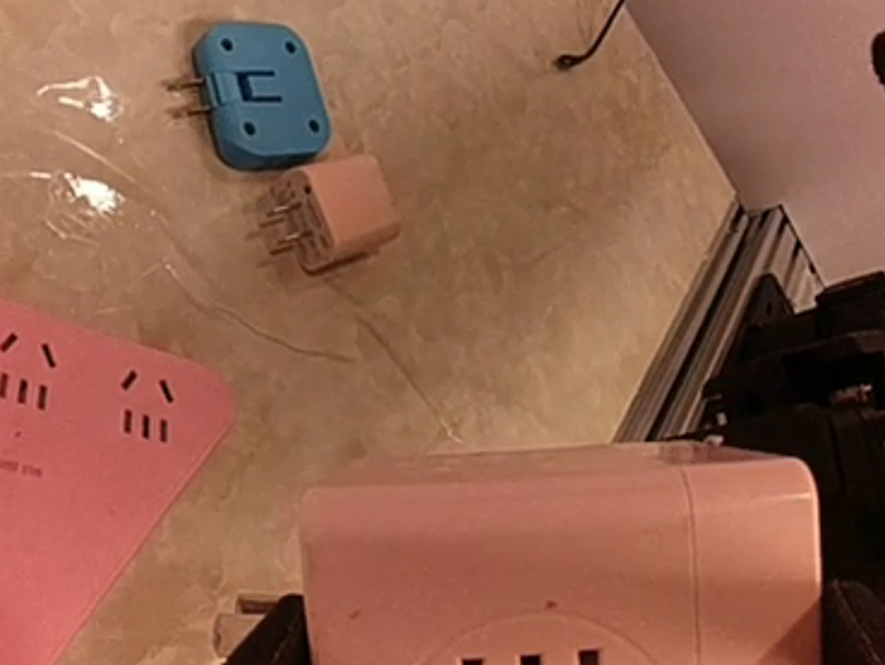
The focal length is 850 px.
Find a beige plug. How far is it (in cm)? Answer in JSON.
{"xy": [334, 212], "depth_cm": 34.0}
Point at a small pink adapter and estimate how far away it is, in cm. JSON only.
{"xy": [581, 618], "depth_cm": 8.3}
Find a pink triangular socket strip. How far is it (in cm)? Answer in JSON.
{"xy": [15, 445], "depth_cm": 19.7}
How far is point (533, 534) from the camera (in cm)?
8.5
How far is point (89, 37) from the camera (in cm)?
30.1
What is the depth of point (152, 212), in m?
0.30
